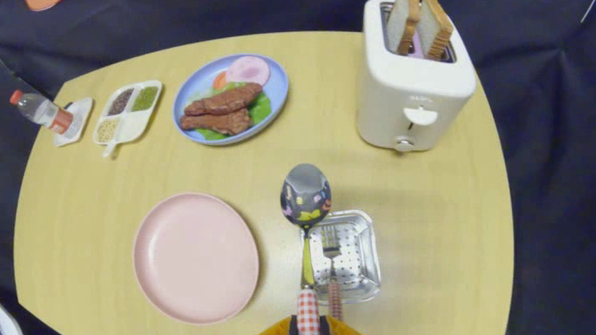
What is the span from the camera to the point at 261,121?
0.387 meters

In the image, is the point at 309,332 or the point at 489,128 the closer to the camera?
the point at 309,332

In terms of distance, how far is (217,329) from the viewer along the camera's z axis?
292 mm

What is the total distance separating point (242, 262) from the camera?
0.327 metres

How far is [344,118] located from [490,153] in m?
0.251

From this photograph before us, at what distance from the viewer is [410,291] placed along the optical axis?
11.26 inches

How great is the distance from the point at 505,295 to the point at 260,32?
801mm

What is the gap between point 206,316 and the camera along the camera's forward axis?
0.956 ft

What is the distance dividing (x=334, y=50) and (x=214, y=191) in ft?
1.206

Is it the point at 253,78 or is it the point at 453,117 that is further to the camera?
the point at 253,78

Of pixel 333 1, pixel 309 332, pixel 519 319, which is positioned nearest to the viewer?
pixel 309 332

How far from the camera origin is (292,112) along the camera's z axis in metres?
0.428

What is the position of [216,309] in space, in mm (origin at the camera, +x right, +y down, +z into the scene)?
(-112, 210, 299)

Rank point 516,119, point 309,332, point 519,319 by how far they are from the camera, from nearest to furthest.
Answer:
point 309,332 → point 519,319 → point 516,119

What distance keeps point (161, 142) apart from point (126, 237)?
0.195 metres

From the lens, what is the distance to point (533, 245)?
1.076 ft

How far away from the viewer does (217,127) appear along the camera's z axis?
38.7 centimetres

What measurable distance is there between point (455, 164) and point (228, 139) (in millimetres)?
338

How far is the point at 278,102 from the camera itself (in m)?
0.419

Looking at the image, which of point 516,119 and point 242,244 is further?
point 516,119

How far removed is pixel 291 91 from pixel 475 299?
464 mm

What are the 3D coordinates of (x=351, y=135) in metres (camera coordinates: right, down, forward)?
(0.080, -0.057, 0.400)

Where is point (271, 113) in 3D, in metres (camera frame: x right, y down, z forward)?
(-0.039, -0.093, 0.395)
